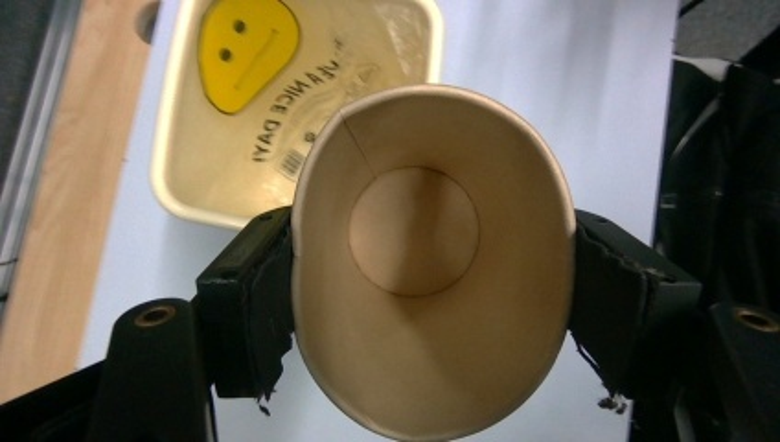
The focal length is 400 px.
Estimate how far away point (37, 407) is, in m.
0.056
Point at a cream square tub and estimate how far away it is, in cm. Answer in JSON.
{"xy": [278, 111], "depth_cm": 32.6}
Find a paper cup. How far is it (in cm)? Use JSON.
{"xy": [427, 267], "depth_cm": 16.1}
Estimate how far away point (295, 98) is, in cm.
32.3
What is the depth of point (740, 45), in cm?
99.8
